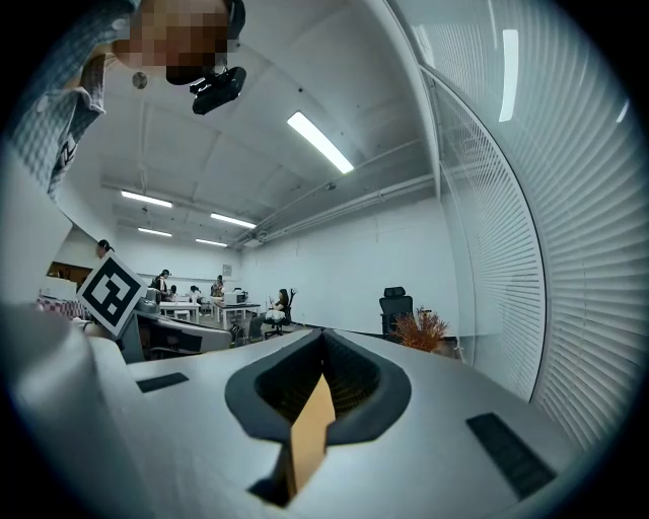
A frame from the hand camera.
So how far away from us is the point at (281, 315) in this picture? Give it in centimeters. 268.5 cm
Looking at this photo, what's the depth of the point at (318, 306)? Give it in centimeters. 365.7 cm
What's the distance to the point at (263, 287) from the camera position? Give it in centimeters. 535.9 cm
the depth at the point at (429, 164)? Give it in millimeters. 2096 mm
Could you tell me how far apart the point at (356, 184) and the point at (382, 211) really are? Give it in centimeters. 87.0 cm
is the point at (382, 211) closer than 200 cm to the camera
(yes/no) no
